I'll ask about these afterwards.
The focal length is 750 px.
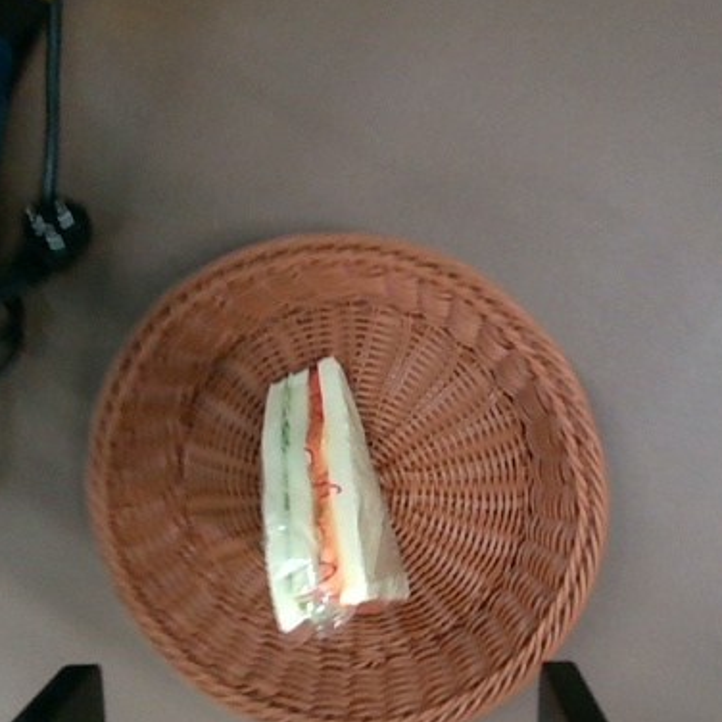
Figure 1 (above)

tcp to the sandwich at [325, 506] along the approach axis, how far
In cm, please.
around 20.7 centimeters
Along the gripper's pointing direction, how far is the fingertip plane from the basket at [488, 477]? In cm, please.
around 27.7 centimeters
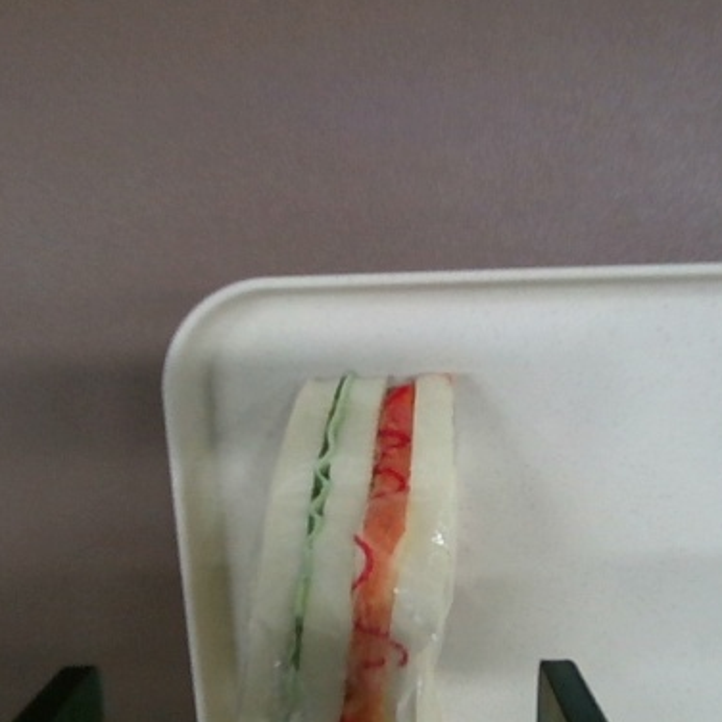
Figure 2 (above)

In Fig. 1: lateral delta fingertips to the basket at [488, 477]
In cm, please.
right by 5.6 centimeters
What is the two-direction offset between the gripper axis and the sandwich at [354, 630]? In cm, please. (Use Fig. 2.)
left by 0.3 centimeters and up by 0.1 centimeters
